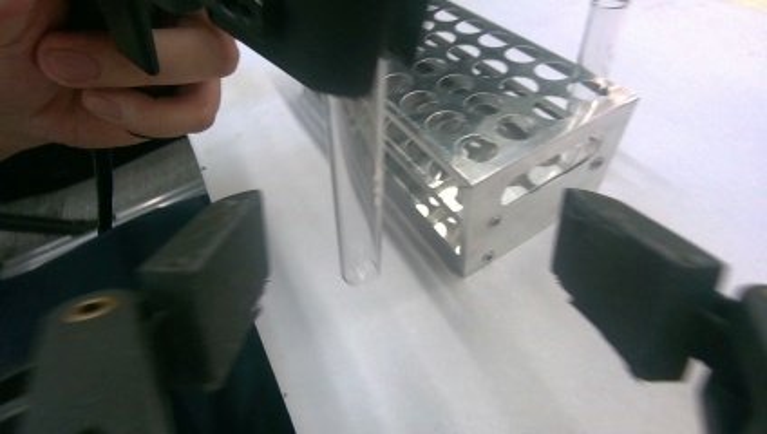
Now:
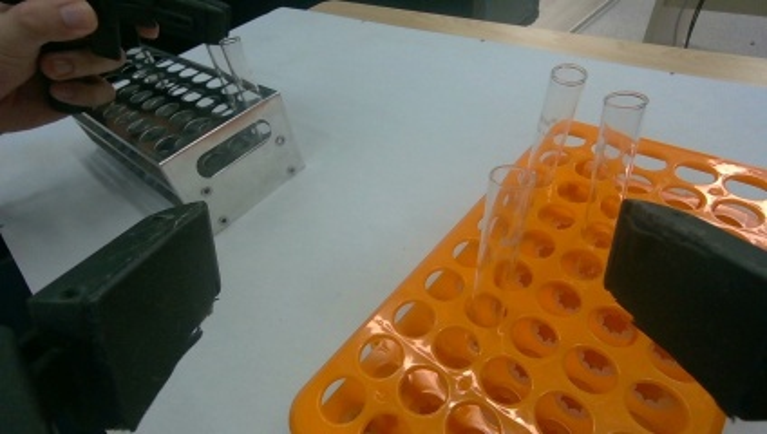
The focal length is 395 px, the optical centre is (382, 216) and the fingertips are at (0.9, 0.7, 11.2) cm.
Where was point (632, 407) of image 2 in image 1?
out of view
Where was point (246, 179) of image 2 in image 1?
[537, 210]
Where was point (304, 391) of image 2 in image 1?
out of view
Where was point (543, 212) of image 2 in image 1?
out of view
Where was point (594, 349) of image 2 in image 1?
out of view
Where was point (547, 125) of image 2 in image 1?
out of view
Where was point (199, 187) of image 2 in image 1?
[493, 216]
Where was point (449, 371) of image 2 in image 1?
out of view
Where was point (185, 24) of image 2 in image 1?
out of view
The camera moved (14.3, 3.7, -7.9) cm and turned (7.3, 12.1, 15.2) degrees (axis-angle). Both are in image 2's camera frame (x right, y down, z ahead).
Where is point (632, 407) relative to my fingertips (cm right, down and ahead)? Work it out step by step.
Same point in image 1: out of view, so can't triangulate
Depth: about 13.6 cm
Right of the camera: about 8.7 cm
Down from the camera: about 6.7 cm
Offset = (right, down, depth) - fingertips = (8.7, 6.7, 13.6) - (0.9, 0.7, 11.2) = (7.8, 6.0, 2.4) cm
Is that point where the fingertips would close? no
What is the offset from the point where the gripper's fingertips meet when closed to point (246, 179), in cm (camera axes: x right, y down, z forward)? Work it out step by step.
Same point in image 1: (537, 210)
Lens distortion: small
Without the rotation = (537, 210) rotated by (-7.3, -12.1, -15.2) degrees = (448, 231)
Shift in x = 448 - 246 = 202 px
Pixels from centre = 448 - 382 = 66 px
Depth = (focal length * move right - pixels from centre * move ahead) / shift = (395 * 14.3 - 66 * (-7.9)) / 202 = (5648.5 - (-521.4)) / 202 = 6169.9 / 202 = 30.5 cm
Right of the camera = (x - centre x) * depth / focal length = (246 - 382) * 30.5 / 395 = -10.5 cm
Down from the camera = (y - centre y) * depth / focal length = (179 - 216) * 30.5 / 395 = -2.9 cm
Offset = (right, down, depth) - fingertips = (-10.5, -2.9, 30.5) - (0.9, 0.7, 11.2) = (-11.4, -3.6, 19.3) cm
Is that point where the fingertips would close? no
